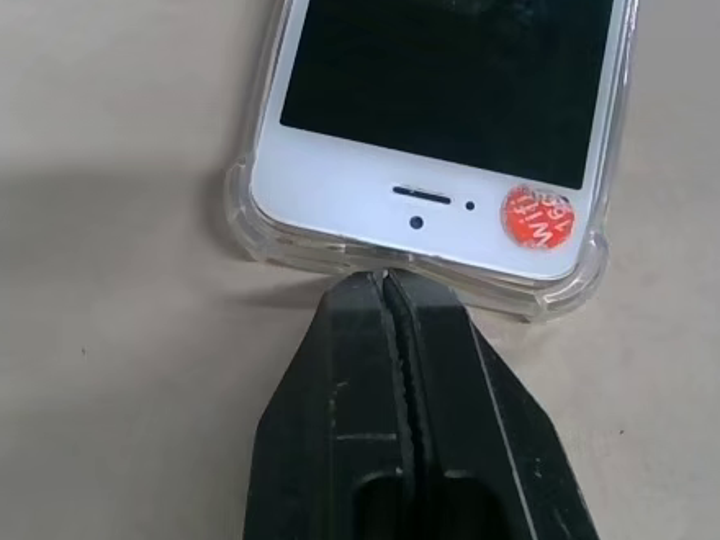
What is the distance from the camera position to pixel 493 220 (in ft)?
0.34

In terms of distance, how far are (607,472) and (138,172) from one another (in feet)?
0.30

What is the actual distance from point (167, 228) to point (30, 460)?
0.135 feet

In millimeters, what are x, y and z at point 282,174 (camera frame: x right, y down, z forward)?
(-12, -15, 101)

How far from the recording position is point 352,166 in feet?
0.34

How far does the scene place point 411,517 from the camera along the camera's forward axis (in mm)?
62

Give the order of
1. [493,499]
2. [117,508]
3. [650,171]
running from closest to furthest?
[493,499] → [117,508] → [650,171]

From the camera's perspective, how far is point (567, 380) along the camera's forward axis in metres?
0.11

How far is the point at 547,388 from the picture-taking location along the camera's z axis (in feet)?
0.35

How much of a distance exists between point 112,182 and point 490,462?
2.97 inches

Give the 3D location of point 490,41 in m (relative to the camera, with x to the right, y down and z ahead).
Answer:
(0.022, -0.038, 0.109)

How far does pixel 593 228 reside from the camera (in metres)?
0.11

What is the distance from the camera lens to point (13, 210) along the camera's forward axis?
101 mm

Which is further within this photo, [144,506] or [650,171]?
[650,171]

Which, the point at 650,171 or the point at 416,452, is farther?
the point at 650,171

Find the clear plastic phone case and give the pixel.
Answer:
[243, 210]

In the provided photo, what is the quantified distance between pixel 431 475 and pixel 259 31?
0.08m

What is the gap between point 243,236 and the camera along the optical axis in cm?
10.3
